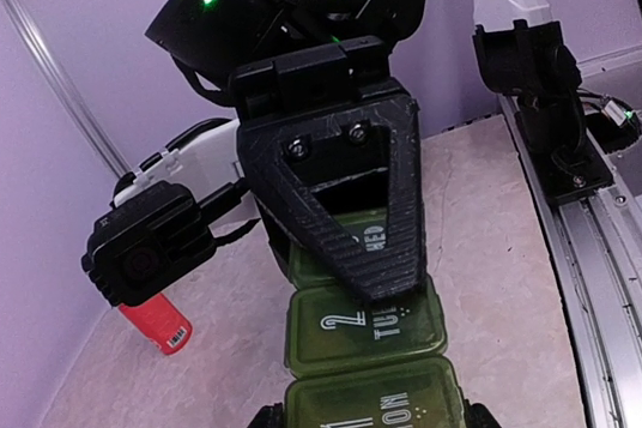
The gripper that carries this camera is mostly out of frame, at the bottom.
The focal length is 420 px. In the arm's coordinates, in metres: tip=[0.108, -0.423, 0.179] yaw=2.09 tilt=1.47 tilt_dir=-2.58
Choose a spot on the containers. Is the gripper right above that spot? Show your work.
Containers: at (369, 401)
Going straight down, the gripper lands at: (372, 424)
Error right in the image ~ 0.004 m
Error up in the image ~ 0.000 m
Image right, in the arm's axes = (cos(yaw), sin(yaw)) = (cos(2.09), sin(2.09)) = (-0.496, 0.868)
Image up, in the arm's axes = (-sin(yaw), cos(yaw)) = (-0.868, -0.496)
Move = error right * image right + error up * image up = 0.004 * (-0.496, 0.868) + 0.000 * (-0.868, -0.496) = (-0.002, 0.003) m
Target = tip + move = (0.108, -0.423) + (-0.002, 0.003) = (0.106, -0.420) m
Length of the move = sqrt((-0.002)**2 + 0.003**2) = 0.004 m
Lined up (within 0.02 m)? 0.004 < 0.02, so yes
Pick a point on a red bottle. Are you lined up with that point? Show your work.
Red bottle: at (157, 324)
Going straight down, the gripper lands at: (372, 424)
Error right in the image ~ -0.323 m
Error up in the image ~ 0.253 m
Image right, in the arm's axes = (cos(yaw), sin(yaw)) = (cos(2.09), sin(2.09)) = (-0.496, 0.868)
Image up, in the arm's axes = (-sin(yaw), cos(yaw)) = (-0.868, -0.496)
Move = error right * image right + error up * image up = -0.323 * (-0.496, 0.868) + 0.253 * (-0.868, -0.496) = (-0.059, -0.406) m
Target = tip + move = (0.108, -0.423) + (-0.059, -0.406) = (0.049, -0.829) m
Length of the move = sqrt((-0.059)**2 + (-0.406)**2) = 0.410 m
Lined up (within 0.02 m)? 0.410 >= 0.02, so no
